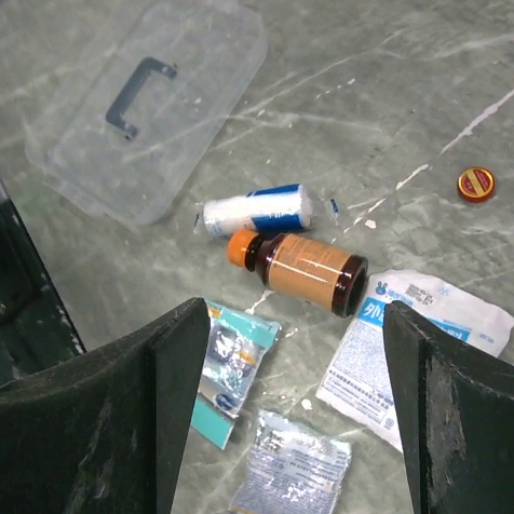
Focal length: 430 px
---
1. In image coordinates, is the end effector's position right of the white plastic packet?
No.
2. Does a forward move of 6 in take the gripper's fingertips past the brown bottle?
Yes.
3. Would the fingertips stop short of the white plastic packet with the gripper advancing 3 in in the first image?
No.
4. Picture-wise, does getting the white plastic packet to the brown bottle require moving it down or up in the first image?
Up.
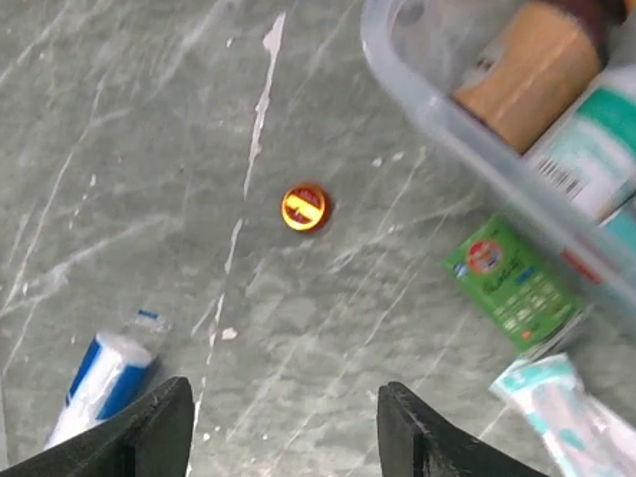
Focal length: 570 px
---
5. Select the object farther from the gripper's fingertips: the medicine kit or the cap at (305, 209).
The cap.
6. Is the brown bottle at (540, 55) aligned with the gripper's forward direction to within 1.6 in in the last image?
No.
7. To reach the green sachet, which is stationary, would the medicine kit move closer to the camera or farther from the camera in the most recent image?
Farther.
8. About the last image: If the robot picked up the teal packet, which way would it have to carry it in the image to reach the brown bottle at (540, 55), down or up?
Up.
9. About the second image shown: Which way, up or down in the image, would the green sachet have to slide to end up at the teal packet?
Down.
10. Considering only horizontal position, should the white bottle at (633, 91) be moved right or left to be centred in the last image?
Left.
